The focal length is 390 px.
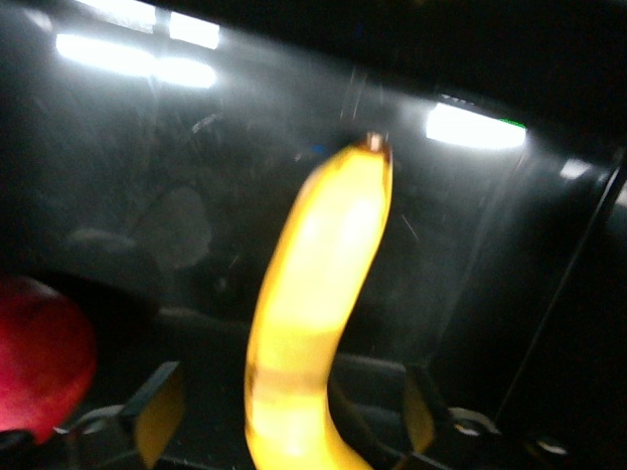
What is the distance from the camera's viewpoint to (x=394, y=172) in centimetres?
16.6

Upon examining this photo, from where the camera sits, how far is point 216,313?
18.8cm

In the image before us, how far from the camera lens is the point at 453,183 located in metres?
0.166

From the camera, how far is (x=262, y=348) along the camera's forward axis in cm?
14.8

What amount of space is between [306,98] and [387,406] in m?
0.154

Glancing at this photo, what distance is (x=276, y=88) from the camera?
16.0cm

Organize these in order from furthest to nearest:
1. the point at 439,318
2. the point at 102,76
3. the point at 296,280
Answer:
the point at 439,318 → the point at 102,76 → the point at 296,280

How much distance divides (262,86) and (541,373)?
17.8 cm

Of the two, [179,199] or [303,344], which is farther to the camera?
[179,199]

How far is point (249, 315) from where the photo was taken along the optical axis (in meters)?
0.187

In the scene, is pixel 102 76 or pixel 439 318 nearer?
pixel 102 76

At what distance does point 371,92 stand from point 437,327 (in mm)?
111

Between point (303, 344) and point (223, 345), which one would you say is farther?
point (223, 345)

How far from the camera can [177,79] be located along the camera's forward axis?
16.1cm

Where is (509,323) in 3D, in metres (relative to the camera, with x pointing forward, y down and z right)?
(0.181, 0.042, 0.093)

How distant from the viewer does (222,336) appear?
191 millimetres

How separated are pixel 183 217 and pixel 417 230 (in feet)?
0.344

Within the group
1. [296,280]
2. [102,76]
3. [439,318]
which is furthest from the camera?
[439,318]

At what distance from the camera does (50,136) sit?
0.559ft

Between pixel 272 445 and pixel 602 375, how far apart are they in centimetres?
13.3

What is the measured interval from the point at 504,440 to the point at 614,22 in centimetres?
15.6

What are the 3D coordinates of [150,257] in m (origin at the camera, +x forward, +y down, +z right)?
(0.182, 0.010, -0.076)

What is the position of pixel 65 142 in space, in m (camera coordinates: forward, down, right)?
(0.171, -0.040, -0.108)
